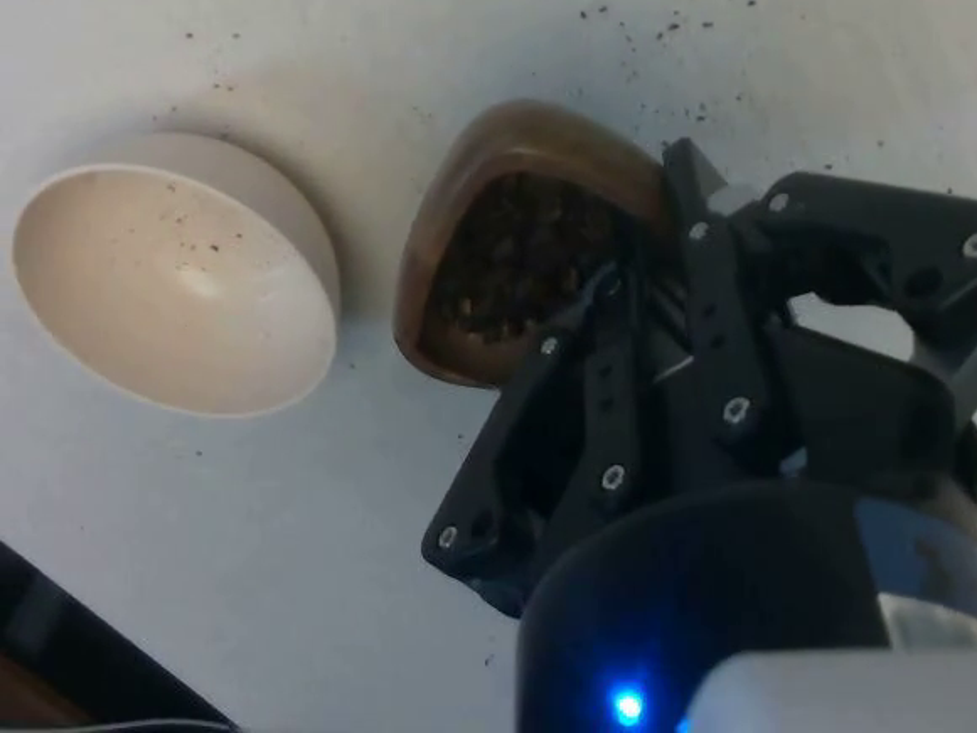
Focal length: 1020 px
> In the real world, how wide is the white bowl at <170, 278>, in inches? Tell me briefly.
The white bowl at <170, 278> measures 4.6 inches across.
